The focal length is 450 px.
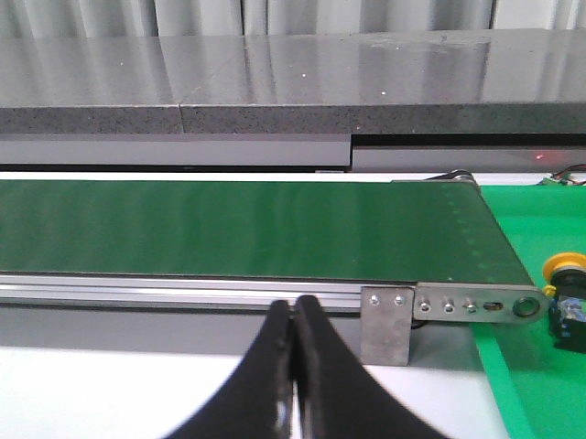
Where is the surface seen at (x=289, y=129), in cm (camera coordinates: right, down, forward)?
(-0.9, -10.4, 58.0)

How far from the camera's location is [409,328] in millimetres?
303

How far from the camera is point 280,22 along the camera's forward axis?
109.7 centimetres

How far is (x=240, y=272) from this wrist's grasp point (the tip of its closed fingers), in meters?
0.197

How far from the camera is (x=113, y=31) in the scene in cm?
117.1

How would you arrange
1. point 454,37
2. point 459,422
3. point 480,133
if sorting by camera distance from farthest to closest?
point 454,37 → point 480,133 → point 459,422

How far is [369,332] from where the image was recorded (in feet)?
1.013

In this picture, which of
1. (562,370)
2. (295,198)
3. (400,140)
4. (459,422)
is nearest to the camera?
(459,422)

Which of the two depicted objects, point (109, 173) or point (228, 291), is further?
point (109, 173)

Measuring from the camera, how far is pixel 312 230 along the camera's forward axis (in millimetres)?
353

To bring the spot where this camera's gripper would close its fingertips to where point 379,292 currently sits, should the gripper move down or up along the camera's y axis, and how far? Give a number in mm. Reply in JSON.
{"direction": "down", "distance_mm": 22}

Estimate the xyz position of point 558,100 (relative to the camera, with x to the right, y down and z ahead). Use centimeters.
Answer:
(31.1, -13.1, 53.8)

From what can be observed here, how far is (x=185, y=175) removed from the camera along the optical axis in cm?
62.8

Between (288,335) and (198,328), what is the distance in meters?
0.295

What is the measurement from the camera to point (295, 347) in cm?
9.0

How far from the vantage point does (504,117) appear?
54.6 centimetres

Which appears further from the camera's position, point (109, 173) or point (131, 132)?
point (109, 173)

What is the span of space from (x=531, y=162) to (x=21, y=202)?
588mm

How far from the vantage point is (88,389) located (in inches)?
12.54

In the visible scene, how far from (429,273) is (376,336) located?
0.186ft

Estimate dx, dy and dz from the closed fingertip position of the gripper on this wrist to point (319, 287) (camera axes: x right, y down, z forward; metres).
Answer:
(0.014, 0.020, 0.182)

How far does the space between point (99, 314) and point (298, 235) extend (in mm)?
189

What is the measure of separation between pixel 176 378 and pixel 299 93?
41.1 centimetres

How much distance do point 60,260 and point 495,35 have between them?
1.013 metres

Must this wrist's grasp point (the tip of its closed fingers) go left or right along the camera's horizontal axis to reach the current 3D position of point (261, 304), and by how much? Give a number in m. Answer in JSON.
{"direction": "left", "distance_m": 0.025}

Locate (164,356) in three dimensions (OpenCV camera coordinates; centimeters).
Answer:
(-10.1, 11.2, 34.4)
